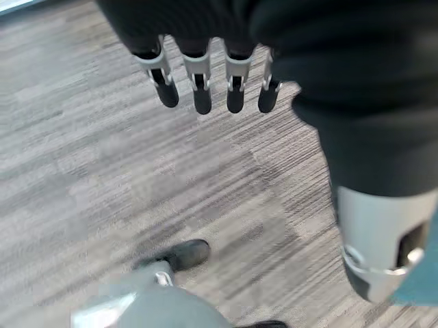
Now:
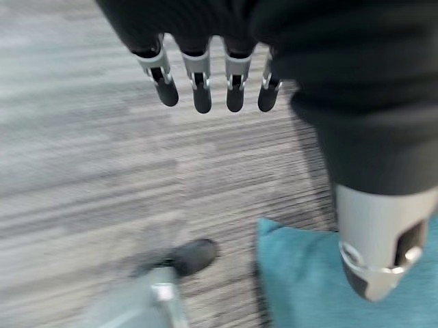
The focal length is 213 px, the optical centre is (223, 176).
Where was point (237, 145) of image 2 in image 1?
[293, 124]
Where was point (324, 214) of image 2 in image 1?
hidden
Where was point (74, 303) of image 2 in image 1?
[218, 282]
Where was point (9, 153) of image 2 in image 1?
[115, 182]
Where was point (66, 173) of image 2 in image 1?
[169, 185]
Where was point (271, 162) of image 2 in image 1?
hidden
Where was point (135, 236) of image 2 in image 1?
[243, 220]
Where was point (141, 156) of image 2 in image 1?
[221, 155]
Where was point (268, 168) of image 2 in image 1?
hidden
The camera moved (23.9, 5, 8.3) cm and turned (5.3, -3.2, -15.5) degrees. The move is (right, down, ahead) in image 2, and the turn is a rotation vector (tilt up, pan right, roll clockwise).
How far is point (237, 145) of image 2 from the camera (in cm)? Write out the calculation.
In image 1: (293, 124)
Lens distortion: small
With the camera's turn undone = (293, 124) rotated by (-5.3, 3.2, 15.5) degrees = (314, 166)
Parallax in x = 314 - 237 = 77 px
Pixels from centre = 314 - 223 = 91 px
Depth = (focal length * move right - pixels from centre * move ahead) / parallax = (213 * 23.9 - 91 * 8.3) / 77 = (5090.7 - 755.3) / 77 = 4335.4 / 77 = 56.3 cm
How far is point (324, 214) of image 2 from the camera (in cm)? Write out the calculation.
In image 1: hidden, so can't triangulate
Estimated depth ~ 55.2 cm
